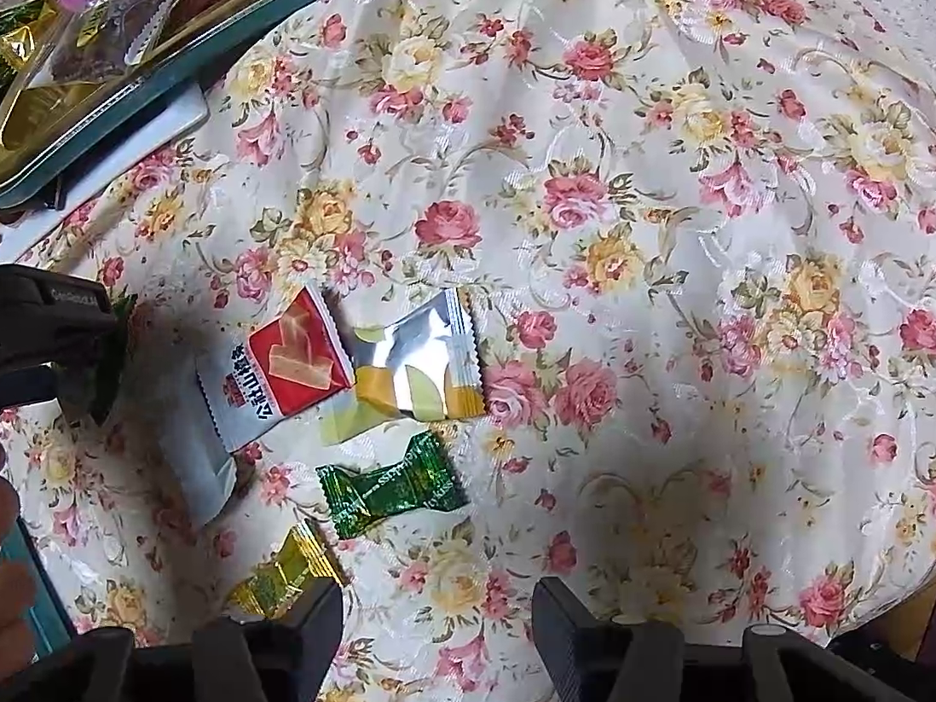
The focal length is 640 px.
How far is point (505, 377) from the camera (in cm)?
25.9
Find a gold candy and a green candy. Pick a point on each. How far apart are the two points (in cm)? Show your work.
Gold candy: pixel (285, 573), depth ≈ 27.4 cm
Green candy: pixel (389, 485), depth ≈ 25.4 cm
Difference across the image ≈ 6.4 cm
Depth difference = 27.4 − 25.4 = 2.0 cm
Distance = √(difference across the image² + depth difference²) = √(6.4² + 2.0²) = 6.7 cm
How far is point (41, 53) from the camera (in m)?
0.232
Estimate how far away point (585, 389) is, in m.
0.252
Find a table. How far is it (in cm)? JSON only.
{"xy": [681, 176], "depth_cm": 24.2}
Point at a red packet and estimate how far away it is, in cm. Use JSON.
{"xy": [280, 377], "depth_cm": 26.5}
